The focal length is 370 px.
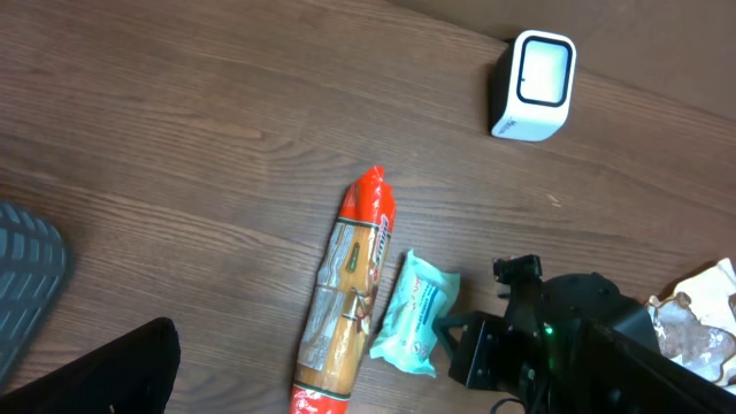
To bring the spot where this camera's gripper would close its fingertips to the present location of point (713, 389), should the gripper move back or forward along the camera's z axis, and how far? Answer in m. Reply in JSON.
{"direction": "back", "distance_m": 0.035}

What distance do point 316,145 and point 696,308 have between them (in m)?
0.569

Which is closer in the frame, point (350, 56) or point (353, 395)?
point (353, 395)

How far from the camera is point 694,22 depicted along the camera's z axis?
48.3 cm

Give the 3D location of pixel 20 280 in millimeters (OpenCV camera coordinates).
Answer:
(-290, 60, 306)

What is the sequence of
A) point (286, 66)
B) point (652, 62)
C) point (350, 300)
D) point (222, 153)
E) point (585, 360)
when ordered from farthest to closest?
1. point (652, 62)
2. point (286, 66)
3. point (222, 153)
4. point (350, 300)
5. point (585, 360)

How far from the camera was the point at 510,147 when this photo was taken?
53.3 cm

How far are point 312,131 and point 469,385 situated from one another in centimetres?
34.0

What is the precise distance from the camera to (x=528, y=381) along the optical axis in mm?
304

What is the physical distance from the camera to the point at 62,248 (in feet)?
1.230

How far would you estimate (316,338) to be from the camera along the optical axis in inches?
15.18

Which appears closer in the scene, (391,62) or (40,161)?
(40,161)

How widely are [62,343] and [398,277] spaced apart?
0.362 meters

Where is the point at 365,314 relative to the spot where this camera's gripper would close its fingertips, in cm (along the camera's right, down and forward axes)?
(-0.4, 8.0, 30.3)

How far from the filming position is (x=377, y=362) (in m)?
0.436

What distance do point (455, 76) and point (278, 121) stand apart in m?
0.263

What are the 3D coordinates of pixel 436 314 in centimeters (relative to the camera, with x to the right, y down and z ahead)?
(7.6, 12.2, 42.9)

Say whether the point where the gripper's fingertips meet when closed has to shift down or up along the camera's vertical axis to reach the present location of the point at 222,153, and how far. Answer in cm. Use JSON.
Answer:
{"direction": "up", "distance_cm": 10.1}

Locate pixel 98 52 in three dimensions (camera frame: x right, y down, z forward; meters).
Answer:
(-0.334, -0.192, 0.454)

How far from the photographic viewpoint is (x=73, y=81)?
1.447 feet

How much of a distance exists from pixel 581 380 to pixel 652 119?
0.677m

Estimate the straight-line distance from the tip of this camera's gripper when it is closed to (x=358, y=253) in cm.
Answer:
31.4

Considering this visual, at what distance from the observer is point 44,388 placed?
0.200ft

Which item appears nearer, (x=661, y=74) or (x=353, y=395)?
(x=353, y=395)

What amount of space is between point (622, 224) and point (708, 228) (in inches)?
6.11

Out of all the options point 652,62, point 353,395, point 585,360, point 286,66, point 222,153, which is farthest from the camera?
point 652,62

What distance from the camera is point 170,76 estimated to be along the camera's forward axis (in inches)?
18.28
